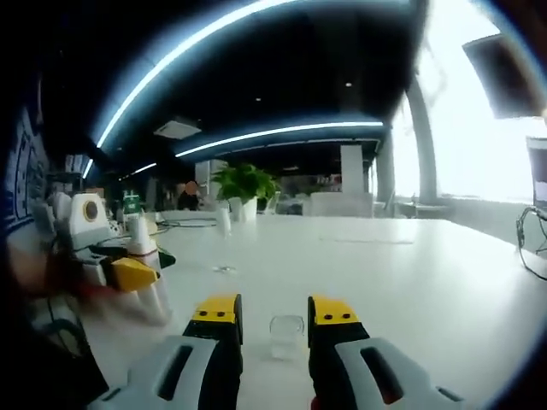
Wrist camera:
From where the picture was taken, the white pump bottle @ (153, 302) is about 13.3 cm away.
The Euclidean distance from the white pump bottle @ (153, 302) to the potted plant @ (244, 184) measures 79.5 cm.
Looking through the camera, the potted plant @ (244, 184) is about 89.1 cm away.
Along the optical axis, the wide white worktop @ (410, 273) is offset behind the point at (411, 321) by 11.7 cm.
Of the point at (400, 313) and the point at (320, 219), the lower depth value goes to the point at (400, 313).
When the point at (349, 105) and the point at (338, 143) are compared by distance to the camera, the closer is the point at (349, 105).
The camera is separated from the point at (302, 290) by 24.3 cm.
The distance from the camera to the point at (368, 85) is 226.0 cm.
